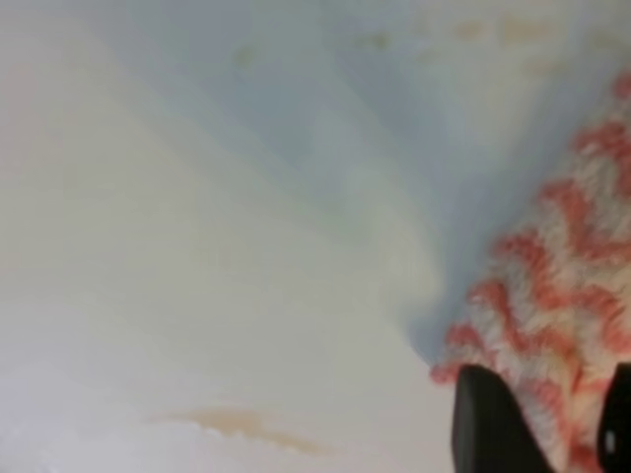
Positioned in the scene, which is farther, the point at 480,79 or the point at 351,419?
the point at 351,419

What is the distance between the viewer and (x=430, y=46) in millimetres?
163

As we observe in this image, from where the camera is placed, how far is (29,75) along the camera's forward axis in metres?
0.189

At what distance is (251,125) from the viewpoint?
17.7 centimetres

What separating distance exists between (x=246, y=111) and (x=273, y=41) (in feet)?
0.068

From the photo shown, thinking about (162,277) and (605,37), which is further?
(162,277)

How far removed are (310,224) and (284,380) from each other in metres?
0.052

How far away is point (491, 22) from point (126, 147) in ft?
0.366

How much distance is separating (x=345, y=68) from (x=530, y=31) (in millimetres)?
49

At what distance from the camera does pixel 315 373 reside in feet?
0.625

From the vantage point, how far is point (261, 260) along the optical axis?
0.186 meters

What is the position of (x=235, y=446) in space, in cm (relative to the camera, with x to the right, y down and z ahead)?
(-2.3, 6.5, 20.4)

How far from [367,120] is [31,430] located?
165 millimetres

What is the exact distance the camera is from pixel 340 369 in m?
0.188

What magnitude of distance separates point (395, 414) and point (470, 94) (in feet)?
0.320

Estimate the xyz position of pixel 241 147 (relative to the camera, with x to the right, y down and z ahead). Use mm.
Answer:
(-19, -32, 179)

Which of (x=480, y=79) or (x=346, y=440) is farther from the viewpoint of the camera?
(x=346, y=440)

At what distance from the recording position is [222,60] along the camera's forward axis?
0.174 metres

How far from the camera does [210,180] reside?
0.184 meters

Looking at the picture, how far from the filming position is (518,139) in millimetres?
165

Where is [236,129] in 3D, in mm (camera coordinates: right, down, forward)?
(-20, -37, 178)
